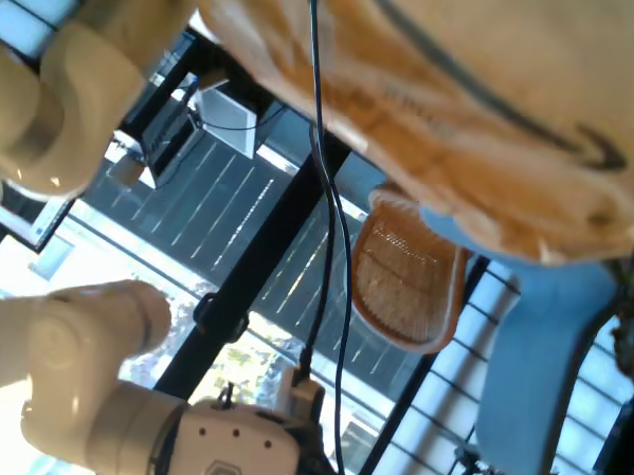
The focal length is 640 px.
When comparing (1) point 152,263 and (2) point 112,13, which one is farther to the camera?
(1) point 152,263

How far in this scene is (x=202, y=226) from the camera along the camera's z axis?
140.14 inches

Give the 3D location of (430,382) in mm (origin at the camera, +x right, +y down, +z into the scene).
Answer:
(568, 727, 3239)

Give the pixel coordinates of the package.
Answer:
(455, 66)

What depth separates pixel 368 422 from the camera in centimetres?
324.1

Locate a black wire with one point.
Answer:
[331, 220]

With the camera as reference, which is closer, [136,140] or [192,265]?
[136,140]

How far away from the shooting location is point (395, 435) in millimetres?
3220

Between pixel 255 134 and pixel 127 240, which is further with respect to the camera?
pixel 127 240

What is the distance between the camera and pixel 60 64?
2.230 feet

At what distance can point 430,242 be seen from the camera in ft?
8.802

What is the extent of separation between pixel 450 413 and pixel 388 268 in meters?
1.022

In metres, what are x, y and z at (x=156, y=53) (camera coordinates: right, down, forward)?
(-0.180, -0.206, 0.726)

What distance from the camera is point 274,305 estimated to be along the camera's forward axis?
3.757 meters

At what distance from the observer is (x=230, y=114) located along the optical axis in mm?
2078

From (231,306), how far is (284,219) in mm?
443

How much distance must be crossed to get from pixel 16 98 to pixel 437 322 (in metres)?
2.265

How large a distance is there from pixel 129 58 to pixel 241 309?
2.014m

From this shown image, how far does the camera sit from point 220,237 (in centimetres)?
358.5
